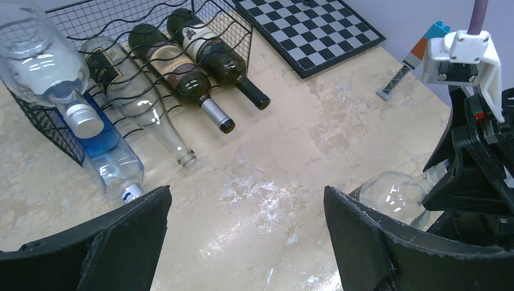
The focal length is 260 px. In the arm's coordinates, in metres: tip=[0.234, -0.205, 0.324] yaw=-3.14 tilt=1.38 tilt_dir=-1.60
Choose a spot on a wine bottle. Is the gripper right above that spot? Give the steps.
Wine bottle: at (111, 70)
Where the gripper would land: (225, 262)
Offset right in the image ~ -0.222 m
Offset up in the image ~ 0.293 m
Image right, in the arm's axes = (cos(yaw), sin(yaw)) = (cos(-3.14), sin(-3.14)) = (-1.000, -0.002)
Image up, in the arm's axes = (-sin(yaw), cos(yaw)) = (0.002, -1.000)
Move = offset right * image right + offset up * image up = -0.222 * (-1.000, -0.002) + 0.293 * (0.002, -1.000) = (0.223, -0.293) m
Target = tip + move = (0.234, -0.205) + (0.223, -0.293) = (0.457, -0.498) m
Distance to move = sqrt(0.223**2 + (-0.293)**2) = 0.368 m
Lined up (within 0.02 m)? 0.368 >= 0.02, so no
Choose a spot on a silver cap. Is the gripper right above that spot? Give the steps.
Silver cap: at (84, 121)
Where the gripper would land: (225, 262)
Offset right in the image ~ -0.182 m
Offset up in the image ~ 0.128 m
Image right, in the arm's axes = (cos(yaw), sin(yaw)) = (cos(-3.14), sin(-3.14)) = (-1.000, -0.002)
Image up, in the arm's axes = (-sin(yaw), cos(yaw)) = (0.002, -1.000)
Move = offset right * image right + offset up * image up = -0.182 * (-1.000, -0.002) + 0.128 * (0.002, -1.000) = (0.182, -0.128) m
Target = tip + move = (0.234, -0.205) + (0.182, -0.128) = (0.416, -0.333) m
Distance to move = sqrt(0.182**2 + (-0.128)**2) = 0.223 m
Lined up (within 0.02 m)? 0.223 >= 0.02, so no
